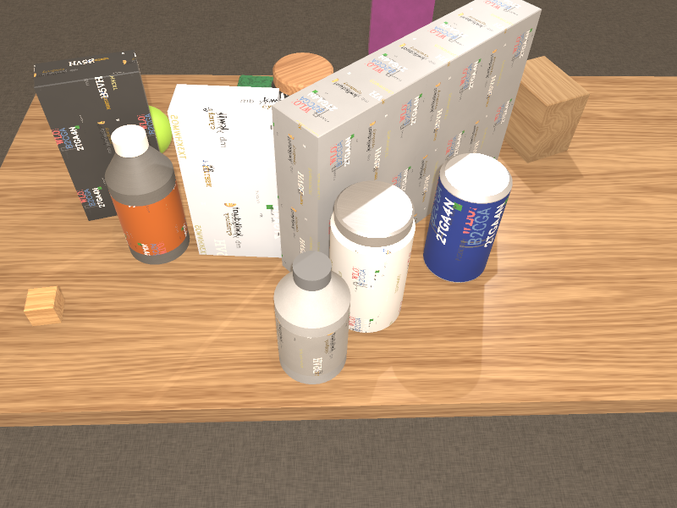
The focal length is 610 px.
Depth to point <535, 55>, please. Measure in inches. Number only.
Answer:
85.9
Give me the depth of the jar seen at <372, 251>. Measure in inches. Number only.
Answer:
19.3
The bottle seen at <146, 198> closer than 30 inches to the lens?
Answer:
yes
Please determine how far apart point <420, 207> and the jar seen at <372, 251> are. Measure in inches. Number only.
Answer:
7.3
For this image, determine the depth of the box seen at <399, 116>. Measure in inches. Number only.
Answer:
20.6
